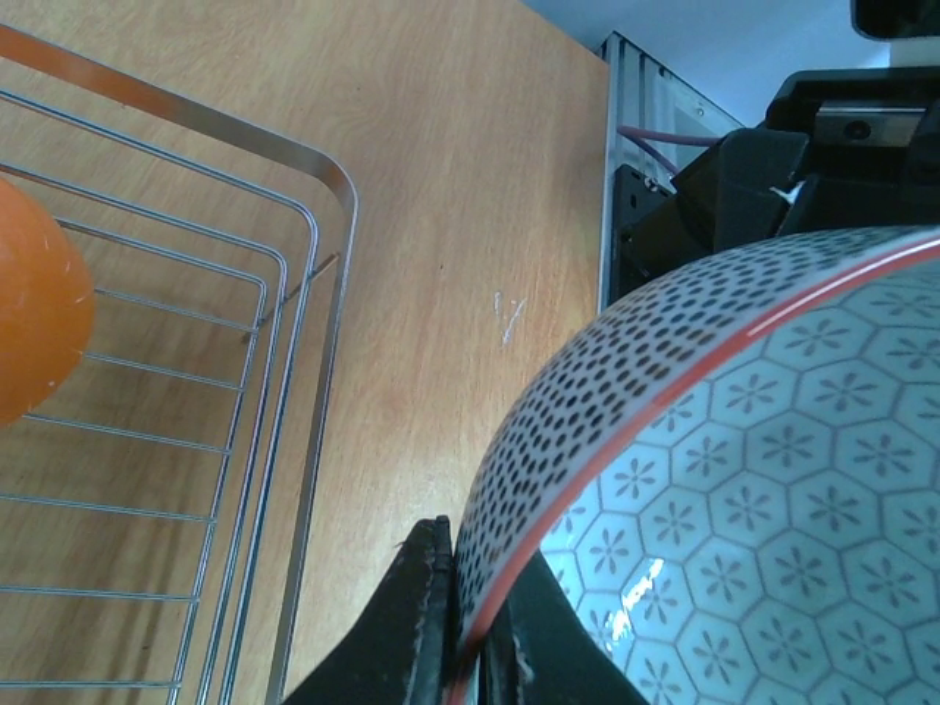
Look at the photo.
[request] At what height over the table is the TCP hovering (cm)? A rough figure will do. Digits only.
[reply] 20
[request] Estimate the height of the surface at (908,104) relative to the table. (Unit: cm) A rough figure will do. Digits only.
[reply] 26
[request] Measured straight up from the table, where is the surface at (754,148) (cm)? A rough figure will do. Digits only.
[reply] 23
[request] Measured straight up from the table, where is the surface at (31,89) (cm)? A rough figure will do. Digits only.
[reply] 0
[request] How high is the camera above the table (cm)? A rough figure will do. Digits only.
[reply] 29
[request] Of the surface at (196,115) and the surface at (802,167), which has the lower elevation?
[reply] surface at (196,115)
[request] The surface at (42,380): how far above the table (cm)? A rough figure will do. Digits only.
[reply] 4
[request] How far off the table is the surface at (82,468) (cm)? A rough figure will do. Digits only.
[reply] 0
